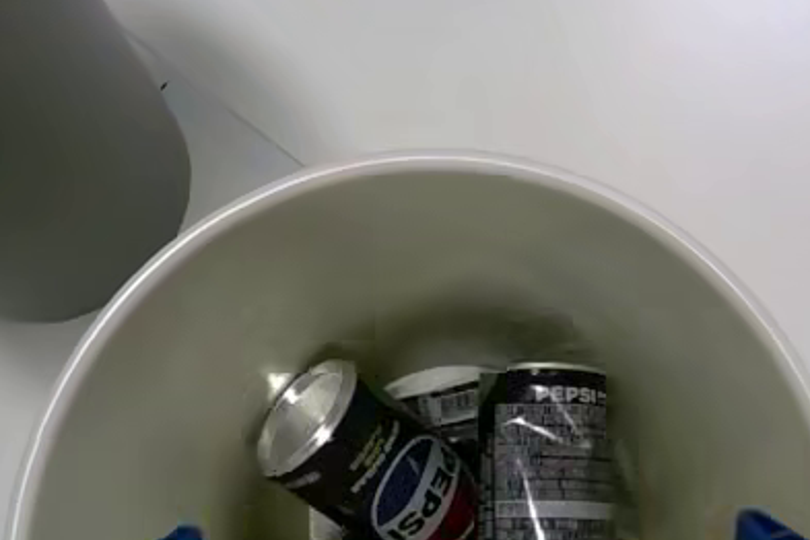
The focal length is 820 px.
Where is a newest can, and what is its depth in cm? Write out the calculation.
Pixel: (549, 503)
Opposite edges: (479, 511), (617, 511)
Size in the image = 617 - 479 = 138 px
Real size: about 5.0 cm
Distance = focal length * real size / size in the image = 820 * 5.0 / 138 = 29.7 cm
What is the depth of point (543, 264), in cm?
26.2
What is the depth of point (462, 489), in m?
0.327
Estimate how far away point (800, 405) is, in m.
0.200
